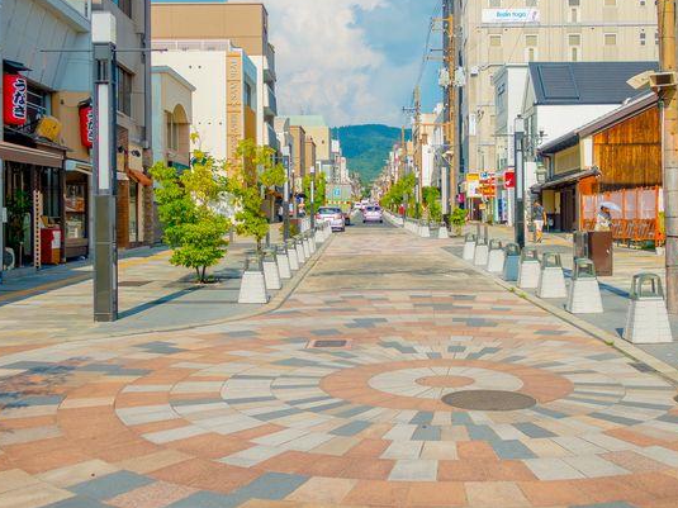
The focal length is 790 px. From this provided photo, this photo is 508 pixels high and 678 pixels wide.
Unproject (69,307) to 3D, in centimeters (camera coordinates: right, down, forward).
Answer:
(-553, 108, 1654)

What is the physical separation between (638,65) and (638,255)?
35.6 m

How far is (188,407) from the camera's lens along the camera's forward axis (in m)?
7.90

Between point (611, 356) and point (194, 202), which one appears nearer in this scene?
point (611, 356)

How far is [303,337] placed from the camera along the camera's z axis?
12255 millimetres

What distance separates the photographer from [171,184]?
20.4 m

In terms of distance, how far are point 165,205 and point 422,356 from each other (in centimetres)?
1152

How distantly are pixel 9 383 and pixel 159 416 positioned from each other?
2.63m

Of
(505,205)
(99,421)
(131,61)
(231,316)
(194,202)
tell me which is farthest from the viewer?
(505,205)

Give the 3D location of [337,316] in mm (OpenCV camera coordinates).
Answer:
(-11, 1140, 14628)

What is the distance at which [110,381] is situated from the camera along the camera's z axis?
30.1 ft

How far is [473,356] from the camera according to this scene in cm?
1046

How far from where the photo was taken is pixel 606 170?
133 ft

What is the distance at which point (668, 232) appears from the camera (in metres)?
13.2

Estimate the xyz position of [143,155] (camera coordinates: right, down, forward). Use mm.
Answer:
(-9293, -4743, 38023)

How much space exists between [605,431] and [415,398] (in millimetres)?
2034

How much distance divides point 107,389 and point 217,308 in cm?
723

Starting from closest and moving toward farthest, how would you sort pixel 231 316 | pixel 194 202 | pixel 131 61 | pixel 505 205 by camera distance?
1. pixel 231 316
2. pixel 194 202
3. pixel 131 61
4. pixel 505 205

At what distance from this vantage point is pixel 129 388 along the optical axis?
8.82 meters

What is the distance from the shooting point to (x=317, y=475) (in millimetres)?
5788

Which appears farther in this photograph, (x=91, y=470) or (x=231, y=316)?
(x=231, y=316)

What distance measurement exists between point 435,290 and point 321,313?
4.58 meters

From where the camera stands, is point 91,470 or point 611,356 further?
point 611,356
